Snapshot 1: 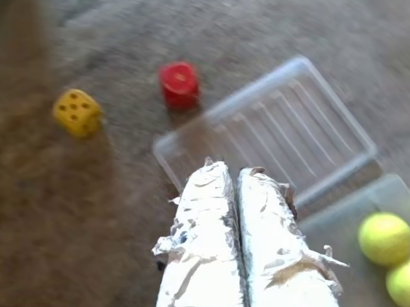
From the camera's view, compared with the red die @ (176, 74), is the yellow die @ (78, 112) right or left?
Left.

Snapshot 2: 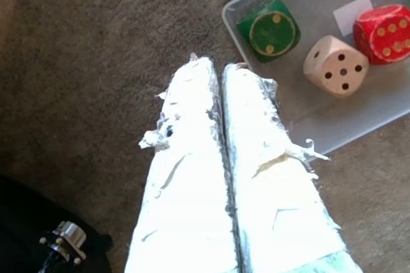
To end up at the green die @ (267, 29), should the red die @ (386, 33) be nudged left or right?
Left.

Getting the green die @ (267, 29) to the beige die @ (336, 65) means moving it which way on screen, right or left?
Right.

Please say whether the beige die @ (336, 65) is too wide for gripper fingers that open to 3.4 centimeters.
Yes.

